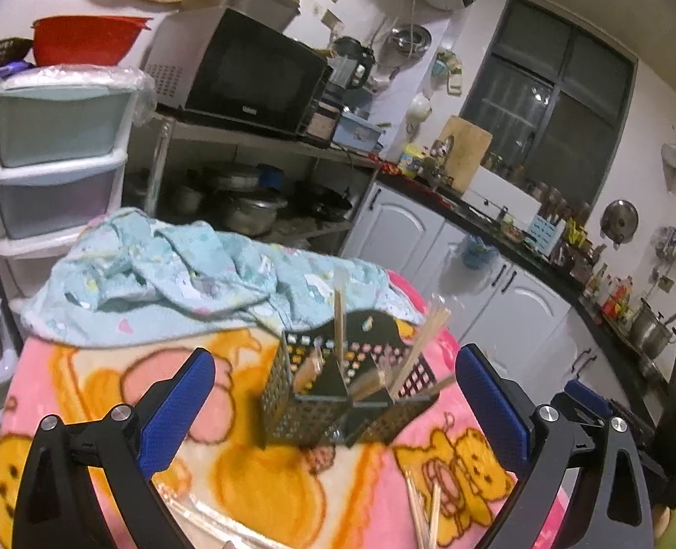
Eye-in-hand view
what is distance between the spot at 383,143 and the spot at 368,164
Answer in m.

0.50

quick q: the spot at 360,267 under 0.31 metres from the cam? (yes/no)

No.

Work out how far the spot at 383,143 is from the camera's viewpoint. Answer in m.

1.68

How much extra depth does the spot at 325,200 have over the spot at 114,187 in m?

0.91

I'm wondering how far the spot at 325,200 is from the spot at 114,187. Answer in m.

1.02

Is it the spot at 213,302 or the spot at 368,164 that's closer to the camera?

spot at 213,302

